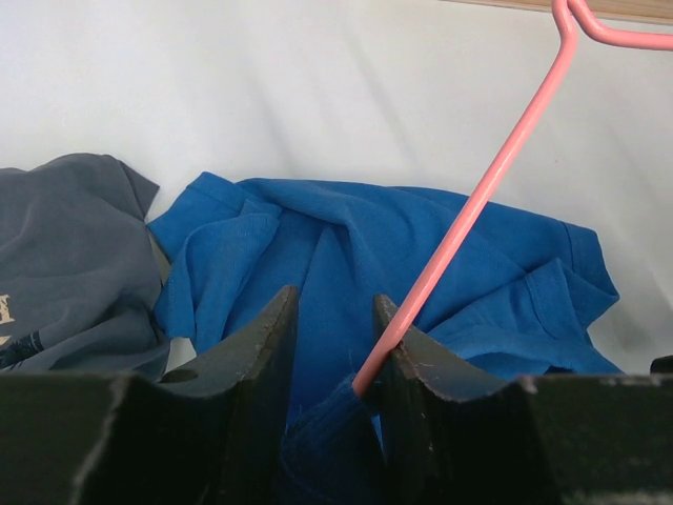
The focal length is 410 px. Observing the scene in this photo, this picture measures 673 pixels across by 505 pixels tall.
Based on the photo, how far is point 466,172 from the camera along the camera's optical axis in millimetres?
327

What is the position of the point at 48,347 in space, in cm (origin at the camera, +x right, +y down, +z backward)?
(-16.2, 5.1, -22.6)

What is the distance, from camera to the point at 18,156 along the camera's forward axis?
0.349m

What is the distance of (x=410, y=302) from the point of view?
10.6 centimetres

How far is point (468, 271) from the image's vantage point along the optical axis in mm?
287

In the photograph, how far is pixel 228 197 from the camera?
1.035ft

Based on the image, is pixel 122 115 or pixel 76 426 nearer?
pixel 76 426

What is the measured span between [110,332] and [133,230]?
0.077 m

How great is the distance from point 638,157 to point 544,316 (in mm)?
162

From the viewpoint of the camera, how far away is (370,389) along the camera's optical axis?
10.8 centimetres

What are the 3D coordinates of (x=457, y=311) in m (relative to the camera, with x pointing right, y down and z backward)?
(0.079, 0.038, -0.275)

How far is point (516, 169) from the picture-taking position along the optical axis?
0.325m

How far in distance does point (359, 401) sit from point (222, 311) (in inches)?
7.63

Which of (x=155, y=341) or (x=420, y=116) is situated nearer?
(x=155, y=341)

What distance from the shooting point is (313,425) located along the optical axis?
107 mm

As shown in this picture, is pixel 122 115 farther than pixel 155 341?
Yes

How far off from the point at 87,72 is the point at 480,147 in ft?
1.143

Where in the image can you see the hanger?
[492, 179]
